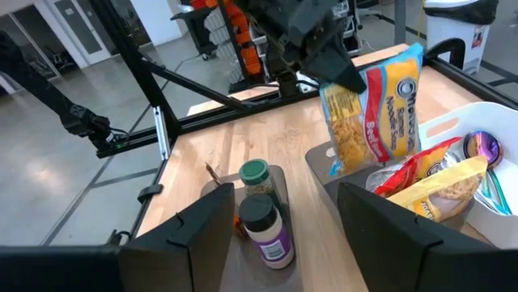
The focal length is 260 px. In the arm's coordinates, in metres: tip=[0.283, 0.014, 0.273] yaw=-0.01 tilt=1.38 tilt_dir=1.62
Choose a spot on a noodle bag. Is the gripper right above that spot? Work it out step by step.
Noodle bag: pixel (375, 109)
Where the gripper would land: below the image
Error right in the image ≈ 0.099 m
Error up in the image ≈ 0.192 m
Image right, in the arm's axes = (cos(yaw), sin(yaw)) = (cos(-0.01), sin(-0.01)) = (1.000, -0.010)
Image up, in the arm's axes = (-sin(yaw), cos(yaw)) = (0.010, 1.000)
Move = error right * image right + error up * image up = 0.099 * (1.000, -0.010) + 0.192 * (0.010, 1.000) = (0.101, 0.191) m
Target = tip + move = (0.283, 0.014) + (0.101, 0.191) = (0.384, 0.205) m
Length of the move = sqrt(0.101^2 + 0.191^2) = 0.216 m
Lined up (within 0.02 m)? 0.216 >= 0.02, so no
